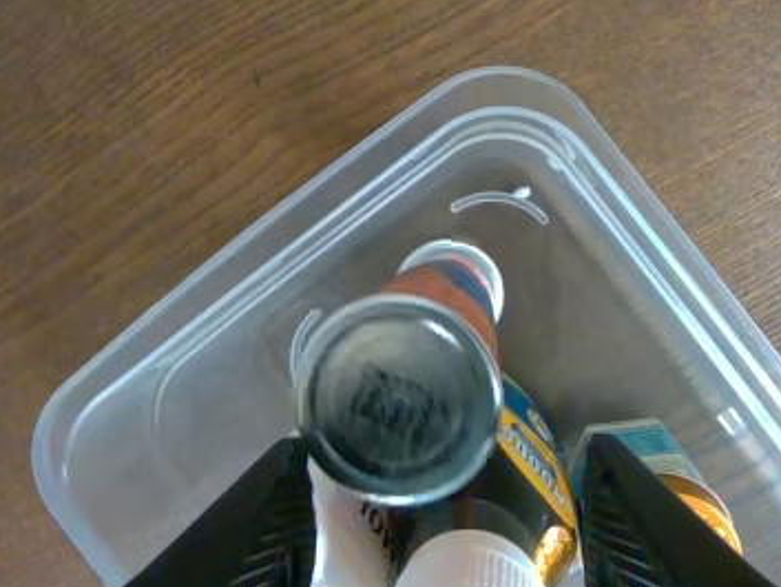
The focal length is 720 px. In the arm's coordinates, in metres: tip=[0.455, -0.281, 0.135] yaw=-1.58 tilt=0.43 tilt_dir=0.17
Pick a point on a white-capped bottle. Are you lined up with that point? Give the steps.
White-capped bottle: pixel (463, 583)
Spot straight below the gripper: (445, 474)
Error right in the image ~ 0.001 m
Error up in the image ~ -0.028 m
Image right, in the arm's axes = (cos(yaw), sin(yaw)) = (cos(-1.58), sin(-1.58)) = (-0.009, -1.000)
Image up, in the arm's axes = (-sin(yaw), cos(yaw)) = (1.000, -0.009)
Move = error right * image right + error up * image up = 0.001 * (-0.009, -1.000) + (-0.028) * (1.000, -0.009) = (-0.028, -0.001) m
Goal = tip + move = (0.455, -0.281) + (-0.028, -0.001) = (0.427, -0.282) m
Distance to move = sqrt((-0.028)**2 + (-0.001)**2) = 0.028 m
Lined up (within 0.02 m)? 0.028 >= 0.02, so no
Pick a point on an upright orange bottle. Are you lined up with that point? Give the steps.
Upright orange bottle: pixel (399, 402)
Spot straight below the gripper: (445, 474)
Error right in the image ~ -0.005 m
Error up in the image ~ 0.011 m
Image right, in the arm's axes = (cos(yaw), sin(yaw)) = (cos(-1.58), sin(-1.58)) = (-0.009, -1.000)
Image up, in the arm's axes = (-sin(yaw), cos(yaw)) = (1.000, -0.009)
Move = error right * image right + error up * image up = -0.005 * (-0.009, -1.000) + 0.011 * (1.000, -0.009) = (0.011, 0.005) m
Goal = tip + move = (0.455, -0.281) + (0.011, 0.005) = (0.466, -0.276) m
Distance to move = sqrt(0.011**2 + 0.005**2) = 0.012 m
Lined up (within 0.02 m)? 0.012 < 0.02, so yes
